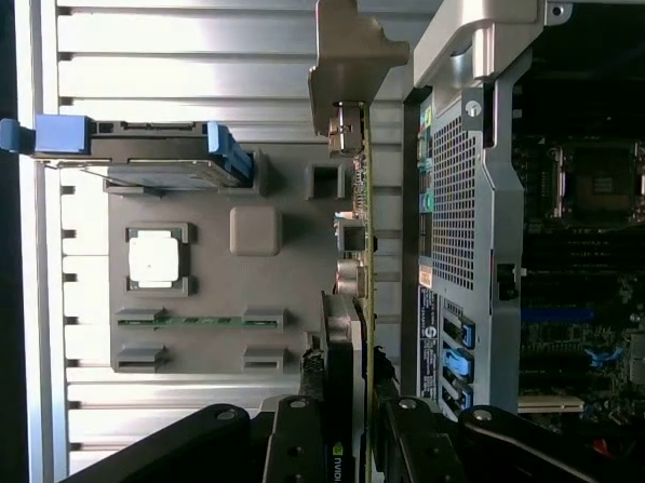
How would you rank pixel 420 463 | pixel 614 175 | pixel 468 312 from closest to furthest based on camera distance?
pixel 420 463 → pixel 468 312 → pixel 614 175

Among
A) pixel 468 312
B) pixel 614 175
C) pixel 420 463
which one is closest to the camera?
pixel 420 463

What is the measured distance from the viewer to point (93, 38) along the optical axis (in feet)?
1.261

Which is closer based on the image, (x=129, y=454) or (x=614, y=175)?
(x=129, y=454)

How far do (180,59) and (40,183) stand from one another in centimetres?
17.1

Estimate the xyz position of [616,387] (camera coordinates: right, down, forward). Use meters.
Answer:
(0.272, 0.135, 0.386)

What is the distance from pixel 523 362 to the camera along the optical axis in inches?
15.11

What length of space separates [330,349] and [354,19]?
3.76 inches

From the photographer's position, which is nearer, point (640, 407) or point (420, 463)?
point (420, 463)

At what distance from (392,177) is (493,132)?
154 mm

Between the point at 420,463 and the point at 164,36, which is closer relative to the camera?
the point at 420,463

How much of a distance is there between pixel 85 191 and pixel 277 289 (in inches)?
7.76

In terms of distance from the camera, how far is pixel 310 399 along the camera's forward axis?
0.110 metres

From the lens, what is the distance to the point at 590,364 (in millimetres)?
374

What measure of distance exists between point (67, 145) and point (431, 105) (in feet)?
0.849

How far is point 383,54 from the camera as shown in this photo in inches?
4.59

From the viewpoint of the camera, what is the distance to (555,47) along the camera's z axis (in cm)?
29.9

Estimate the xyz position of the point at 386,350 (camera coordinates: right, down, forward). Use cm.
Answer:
(5.9, 10.2, 39.5)

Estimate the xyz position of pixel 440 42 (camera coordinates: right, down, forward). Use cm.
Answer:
(7.4, -12.6, 26.7)

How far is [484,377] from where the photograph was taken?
0.774 feet

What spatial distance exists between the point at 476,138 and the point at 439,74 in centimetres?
7.8

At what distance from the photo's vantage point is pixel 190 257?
384 mm

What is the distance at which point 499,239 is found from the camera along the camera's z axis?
0.227 m
